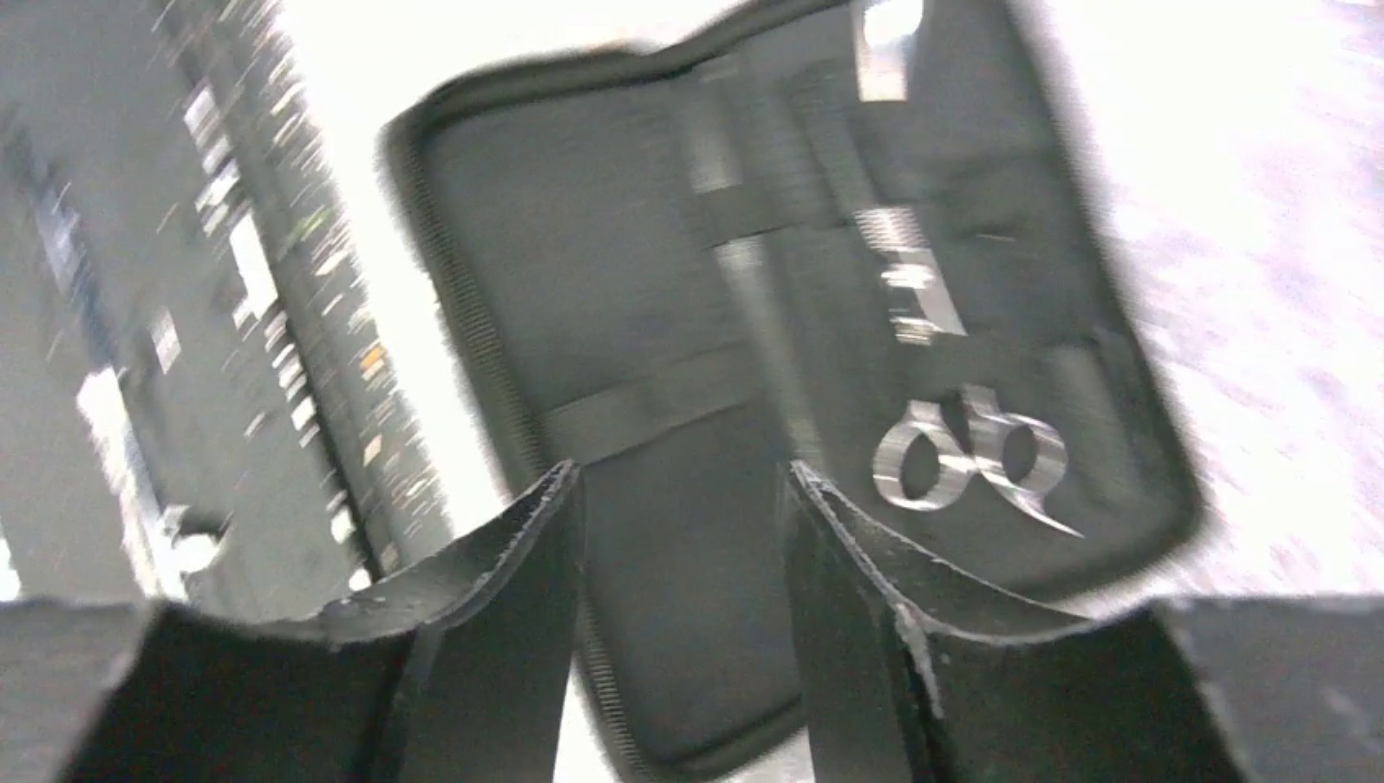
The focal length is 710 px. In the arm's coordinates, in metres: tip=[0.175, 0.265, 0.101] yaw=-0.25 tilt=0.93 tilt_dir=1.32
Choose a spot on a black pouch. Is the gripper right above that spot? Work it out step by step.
Black pouch: at (684, 212)
Going straight down, the gripper lands at: (685, 457)
Offset right in the picture ≈ 0.001 m
Offset up in the picture ≈ 0.083 m
Picture right, in the arm's axes = (cos(yaw), sin(yaw)) = (cos(-0.25), sin(-0.25)) = (0.969, -0.247)
Picture up, in the arm's axes = (-sin(yaw), cos(yaw)) = (0.247, 0.969)
Move = offset right × picture right + offset up × picture up = 0.001 × (0.969, -0.247) + 0.083 × (0.247, 0.969) = (0.021, 0.080) m
Goal = tip + move = (0.175, 0.265) + (0.021, 0.080) = (0.196, 0.345) m
Length of the move = √(0.021² + 0.080²) = 0.083 m
Lined up (within 0.02 m)? 0.083 ≥ 0.02, so no
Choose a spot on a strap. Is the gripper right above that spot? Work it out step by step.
Strap: at (699, 387)
Going straight down, the gripper lands at: (685, 457)
Offset right in the picture ≈ 0.005 m
Offset up in the picture ≈ 0.023 m
Picture right, in the arm's axes = (cos(yaw), sin(yaw)) = (cos(-0.25), sin(-0.25)) = (0.969, -0.247)
Picture up, in the arm's axes = (-sin(yaw), cos(yaw)) = (0.247, 0.969)
Move = offset right × picture right + offset up × picture up = 0.005 × (0.969, -0.247) + 0.023 × (0.247, 0.969) = (0.011, 0.021) m
Goal = tip + move = (0.175, 0.265) + (0.011, 0.021) = (0.186, 0.286) m
Length of the move = √(0.011² + 0.021²) = 0.024 m
Lined up (within 0.02 m)? 0.024 ≥ 0.02, so no
